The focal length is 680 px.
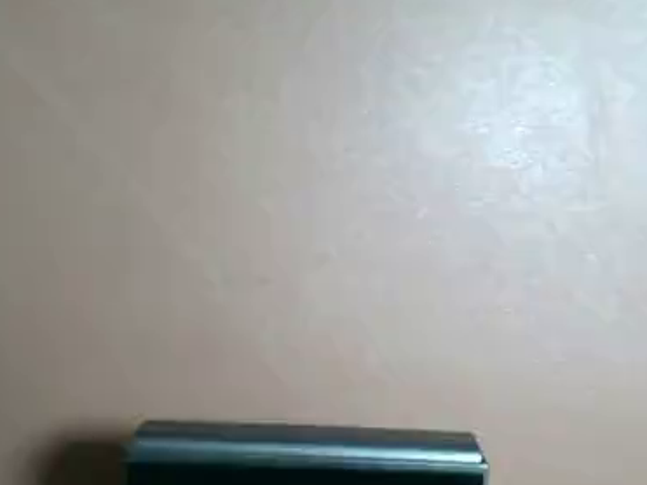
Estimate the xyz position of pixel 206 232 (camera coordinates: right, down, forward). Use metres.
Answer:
(-0.029, -0.002, 0.171)

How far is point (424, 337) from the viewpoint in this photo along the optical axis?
0.567 ft

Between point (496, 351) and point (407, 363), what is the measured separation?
2.3 centimetres

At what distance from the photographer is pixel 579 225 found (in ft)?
0.562

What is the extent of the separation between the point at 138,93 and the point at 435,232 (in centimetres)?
8.0

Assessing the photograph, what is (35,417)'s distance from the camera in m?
0.174

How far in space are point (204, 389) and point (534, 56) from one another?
117 mm

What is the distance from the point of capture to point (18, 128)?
0.559 feet

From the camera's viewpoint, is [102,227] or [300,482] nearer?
[300,482]

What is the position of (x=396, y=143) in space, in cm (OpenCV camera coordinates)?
(1.8, -2.4, 17.1)

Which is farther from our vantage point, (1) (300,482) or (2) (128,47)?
(2) (128,47)

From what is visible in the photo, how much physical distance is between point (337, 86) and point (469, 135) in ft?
0.114

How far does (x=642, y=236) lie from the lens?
17.1cm

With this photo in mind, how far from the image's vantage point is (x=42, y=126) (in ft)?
0.559

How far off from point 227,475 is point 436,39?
113mm

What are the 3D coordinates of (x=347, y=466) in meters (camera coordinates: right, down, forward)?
(0.005, 0.043, 0.127)

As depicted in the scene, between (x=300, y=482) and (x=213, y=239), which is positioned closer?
(x=300, y=482)

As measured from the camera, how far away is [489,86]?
0.557 feet

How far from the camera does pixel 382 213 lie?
0.171 metres

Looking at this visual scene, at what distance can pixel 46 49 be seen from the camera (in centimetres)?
17.0
